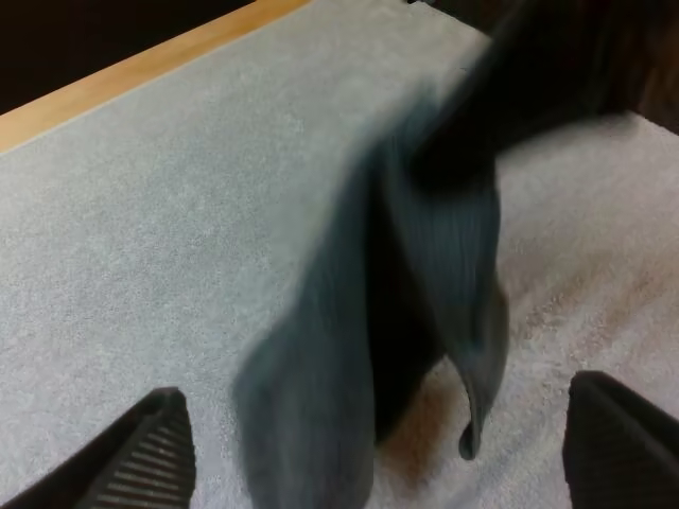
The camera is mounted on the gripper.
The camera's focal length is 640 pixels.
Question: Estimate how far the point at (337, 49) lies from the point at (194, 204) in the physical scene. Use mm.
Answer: 268

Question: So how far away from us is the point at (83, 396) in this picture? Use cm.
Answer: 44.4

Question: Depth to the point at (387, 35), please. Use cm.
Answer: 73.2

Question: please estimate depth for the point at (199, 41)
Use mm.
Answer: 713

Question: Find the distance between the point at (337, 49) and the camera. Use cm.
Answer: 71.2

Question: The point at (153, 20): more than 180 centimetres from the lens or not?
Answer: No

